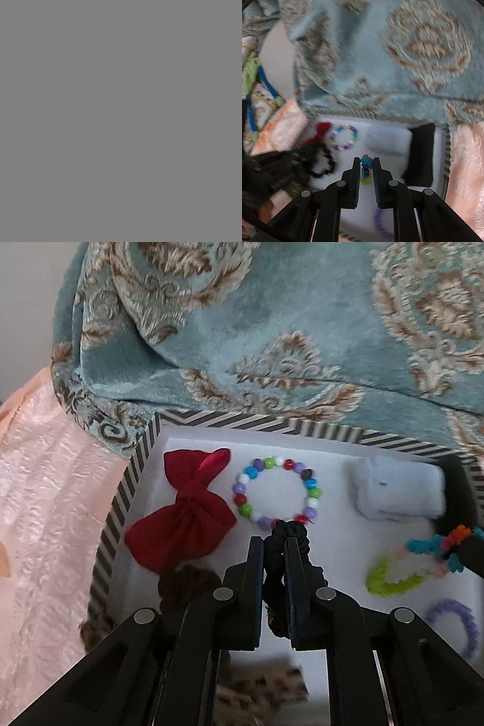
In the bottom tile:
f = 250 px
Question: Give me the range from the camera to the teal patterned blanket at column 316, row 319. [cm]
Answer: It's roughly 21.0 cm from the lens.

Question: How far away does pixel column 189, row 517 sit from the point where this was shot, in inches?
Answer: It's about 6.7 in away.

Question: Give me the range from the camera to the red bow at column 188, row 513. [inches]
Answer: The red bow at column 188, row 513 sits about 6.7 in away.

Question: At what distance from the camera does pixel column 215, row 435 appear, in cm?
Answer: I'd estimate 22.3 cm.

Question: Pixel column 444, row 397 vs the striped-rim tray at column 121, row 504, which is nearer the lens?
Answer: It's the striped-rim tray at column 121, row 504.

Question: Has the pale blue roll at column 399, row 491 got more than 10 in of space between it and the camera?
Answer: no

